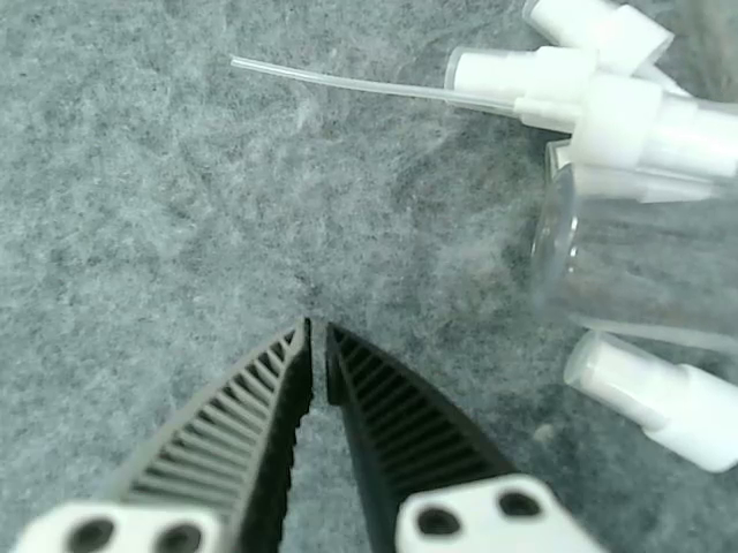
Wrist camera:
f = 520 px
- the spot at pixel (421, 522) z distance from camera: 7.3 cm.
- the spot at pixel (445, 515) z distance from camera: 7.4 cm.
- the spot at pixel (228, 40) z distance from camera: 16.7 cm.
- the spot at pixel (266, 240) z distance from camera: 15.4 cm.
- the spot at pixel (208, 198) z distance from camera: 15.8 cm.
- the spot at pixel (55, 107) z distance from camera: 16.8 cm.
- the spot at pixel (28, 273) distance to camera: 15.7 cm.
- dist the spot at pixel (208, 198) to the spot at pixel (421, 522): 11.7 cm.
